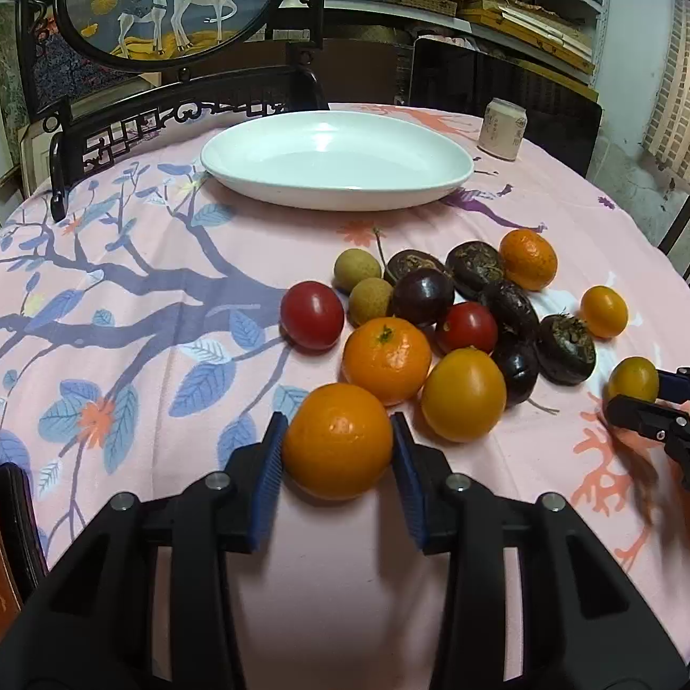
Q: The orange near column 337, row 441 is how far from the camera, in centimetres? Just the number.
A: 9.5
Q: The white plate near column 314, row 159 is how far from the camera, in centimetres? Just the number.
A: 29.4
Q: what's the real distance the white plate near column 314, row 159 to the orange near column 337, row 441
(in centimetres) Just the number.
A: 29.0
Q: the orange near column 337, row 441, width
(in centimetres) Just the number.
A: 3.4
